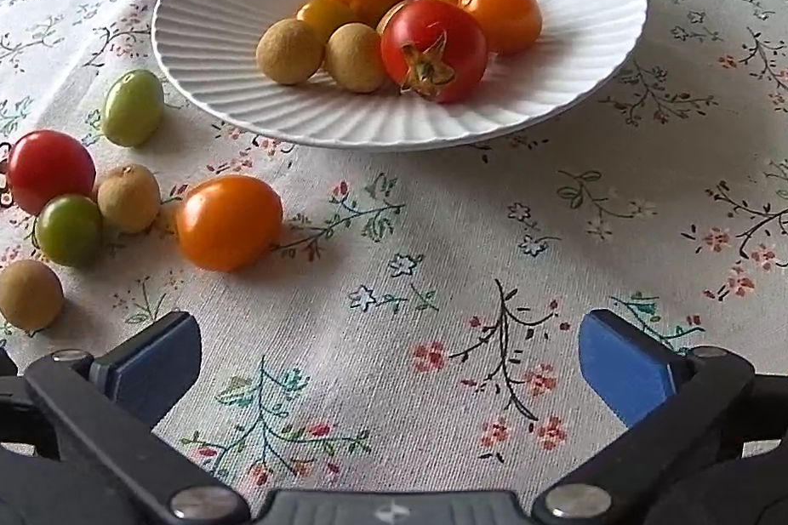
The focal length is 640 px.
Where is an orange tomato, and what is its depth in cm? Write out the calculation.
Location: (230, 223)
Opposite edges: (174, 231), (284, 214)
Apparent size = √((284 - 174)² + (231 - 214)²) = 111 px
Actual size ≈ 3.8 cm
Depth = focal length × actual size / apparent size = 640 × 3.8 / 111 = 21.9 cm
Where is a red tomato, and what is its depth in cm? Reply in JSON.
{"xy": [434, 48], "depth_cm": 20.7}
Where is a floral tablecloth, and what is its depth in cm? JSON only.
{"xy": [779, 189], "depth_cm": 22.6}
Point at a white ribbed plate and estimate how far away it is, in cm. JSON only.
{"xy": [242, 70], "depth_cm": 24.4}
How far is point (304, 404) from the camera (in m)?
0.181
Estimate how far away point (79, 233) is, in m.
0.210
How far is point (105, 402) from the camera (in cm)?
7.4
